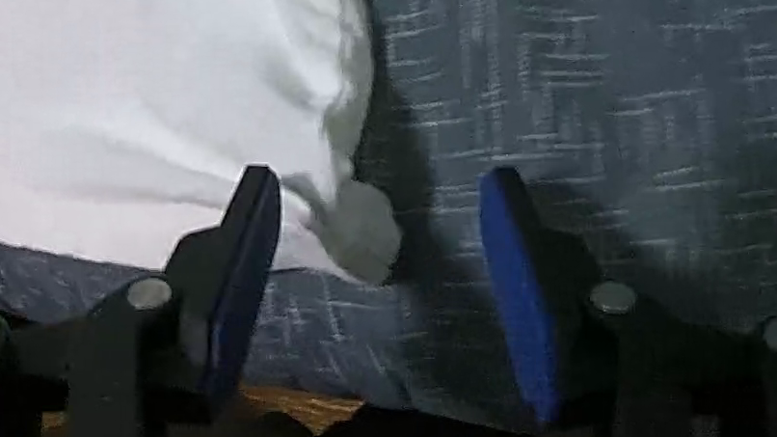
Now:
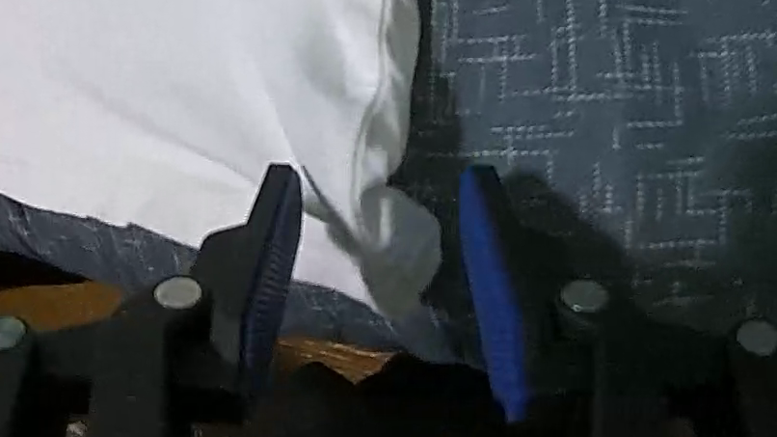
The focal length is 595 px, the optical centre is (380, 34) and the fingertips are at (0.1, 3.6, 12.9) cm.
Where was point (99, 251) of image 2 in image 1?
[68, 305]
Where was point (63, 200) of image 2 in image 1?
[34, 237]
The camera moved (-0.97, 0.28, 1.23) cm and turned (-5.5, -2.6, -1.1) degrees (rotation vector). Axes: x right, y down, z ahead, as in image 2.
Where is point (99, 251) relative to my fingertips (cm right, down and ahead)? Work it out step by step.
Match in image 1: (68, 305)
Lens distortion: too large to triangulate
Depth ~ 21.3 cm
Right of the camera ~ -11.5 cm
Down from the camera ~ 8.9 cm
From the fingertips = (right, down, depth) - fingertips = (-11.5, 8.9, 21.3) - (0.1, 3.6, 12.9) = (-11.6, 5.3, 8.4) cm
Is that point where the fingertips would close? no
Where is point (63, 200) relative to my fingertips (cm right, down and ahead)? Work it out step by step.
Match in image 1: (34, 237)
Lens distortion: too large to triangulate
Depth ~ 21.4 cm
Right of the camera ~ -13.1 cm
Down from the camera ~ 6.8 cm
From the fingertips = (right, down, depth) - fingertips = (-13.1, 6.8, 21.4) - (0.1, 3.6, 12.9) = (-13.2, 3.2, 8.5) cm
Is that point where the fingertips would close? no
